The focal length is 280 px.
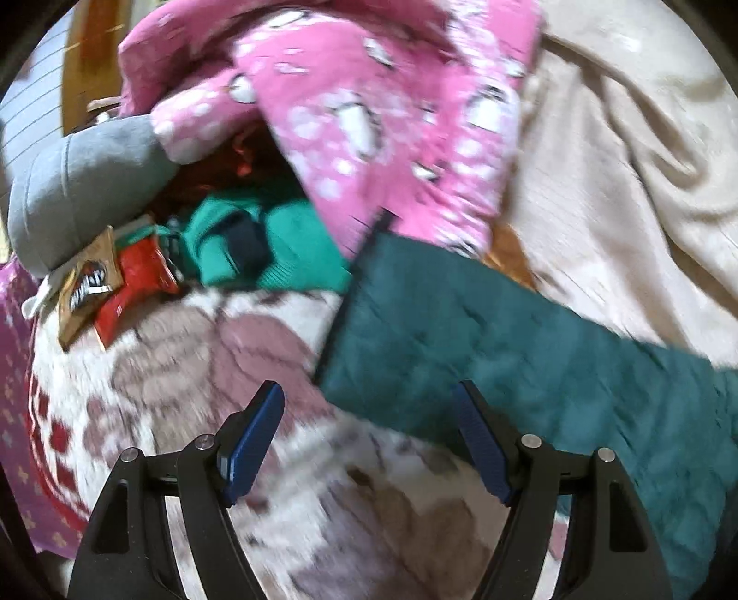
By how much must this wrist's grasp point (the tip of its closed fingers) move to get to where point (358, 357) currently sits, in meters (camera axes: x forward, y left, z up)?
(0.023, 0.005, 0.009)

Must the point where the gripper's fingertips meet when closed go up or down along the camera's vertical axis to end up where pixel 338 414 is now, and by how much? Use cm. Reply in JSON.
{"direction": "down", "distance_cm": 3.1}

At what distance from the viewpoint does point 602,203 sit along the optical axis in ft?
0.766

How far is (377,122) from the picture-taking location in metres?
0.181

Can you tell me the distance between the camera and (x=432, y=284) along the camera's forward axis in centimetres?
14.1

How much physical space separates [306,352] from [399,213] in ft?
0.378

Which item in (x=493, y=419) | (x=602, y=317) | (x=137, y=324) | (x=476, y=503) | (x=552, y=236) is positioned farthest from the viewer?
(x=552, y=236)

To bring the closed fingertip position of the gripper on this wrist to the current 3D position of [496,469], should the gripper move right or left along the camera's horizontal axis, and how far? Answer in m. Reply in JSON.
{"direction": "right", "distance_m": 0.037}

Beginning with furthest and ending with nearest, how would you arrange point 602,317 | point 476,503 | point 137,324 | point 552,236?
1. point 552,236
2. point 602,317
3. point 476,503
4. point 137,324

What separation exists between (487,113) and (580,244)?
7.43 inches

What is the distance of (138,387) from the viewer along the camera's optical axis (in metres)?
0.116

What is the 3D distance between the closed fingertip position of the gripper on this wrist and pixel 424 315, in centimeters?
4.4

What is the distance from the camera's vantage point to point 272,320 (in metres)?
0.172

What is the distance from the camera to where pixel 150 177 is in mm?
149

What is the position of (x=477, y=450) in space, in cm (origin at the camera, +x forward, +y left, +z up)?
(8.3, -3.7, -4.7)

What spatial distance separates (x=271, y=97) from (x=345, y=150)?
71 mm

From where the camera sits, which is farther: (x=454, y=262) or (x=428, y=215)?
(x=428, y=215)

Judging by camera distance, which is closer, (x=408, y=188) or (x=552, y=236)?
(x=408, y=188)

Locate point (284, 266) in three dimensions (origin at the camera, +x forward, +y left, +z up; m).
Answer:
(0.182, 0.056, 0.029)

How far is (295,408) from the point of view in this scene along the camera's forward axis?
0.159 m

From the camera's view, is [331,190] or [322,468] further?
[331,190]

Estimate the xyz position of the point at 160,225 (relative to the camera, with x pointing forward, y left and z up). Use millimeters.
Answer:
(156, 149, 60)

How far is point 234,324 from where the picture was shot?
16.0 centimetres

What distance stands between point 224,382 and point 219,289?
0.202 ft

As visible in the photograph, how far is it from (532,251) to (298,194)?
247mm

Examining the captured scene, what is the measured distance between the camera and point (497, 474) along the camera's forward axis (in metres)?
0.066

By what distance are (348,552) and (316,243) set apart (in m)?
0.204
